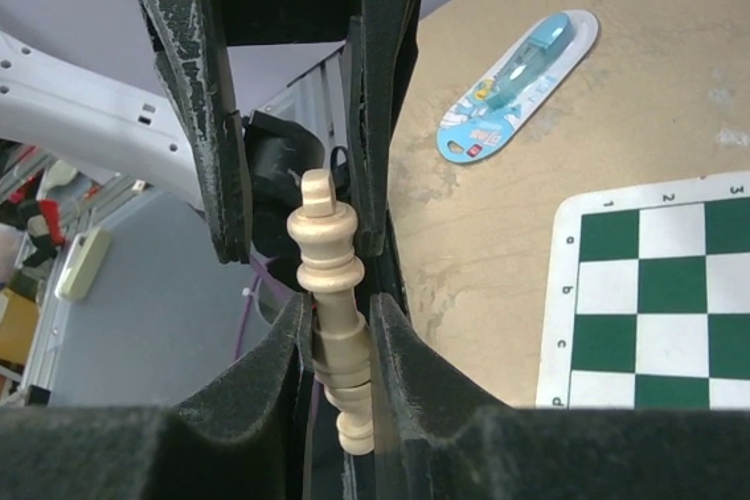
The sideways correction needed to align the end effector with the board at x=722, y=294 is 212mm to the right.
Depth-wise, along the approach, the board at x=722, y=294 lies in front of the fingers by 97mm.
